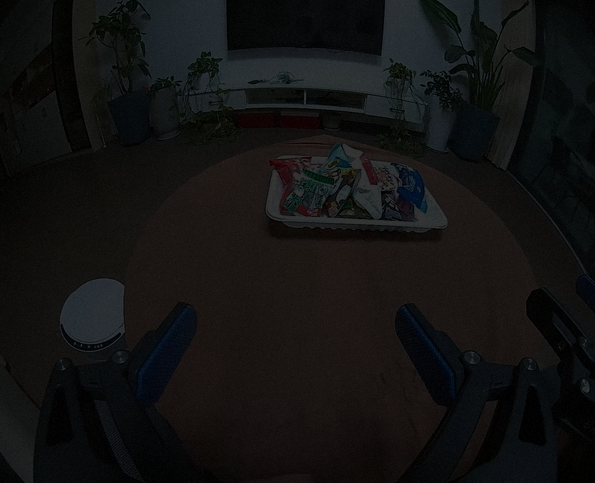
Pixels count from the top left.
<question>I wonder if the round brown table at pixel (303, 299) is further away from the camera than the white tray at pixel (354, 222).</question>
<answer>no</answer>
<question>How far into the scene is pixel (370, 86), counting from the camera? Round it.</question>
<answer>roughly 177cm</answer>
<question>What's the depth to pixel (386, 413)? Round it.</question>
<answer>roughly 16cm</answer>
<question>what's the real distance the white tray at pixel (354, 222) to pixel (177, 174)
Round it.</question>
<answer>roughly 150cm</answer>
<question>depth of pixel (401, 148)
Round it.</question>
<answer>roughly 174cm</answer>
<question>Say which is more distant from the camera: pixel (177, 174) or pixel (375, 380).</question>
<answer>pixel (177, 174)</answer>
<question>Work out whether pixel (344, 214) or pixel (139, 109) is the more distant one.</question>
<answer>pixel (139, 109)</answer>
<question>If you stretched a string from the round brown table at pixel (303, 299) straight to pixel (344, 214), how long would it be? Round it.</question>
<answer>roughly 14cm</answer>
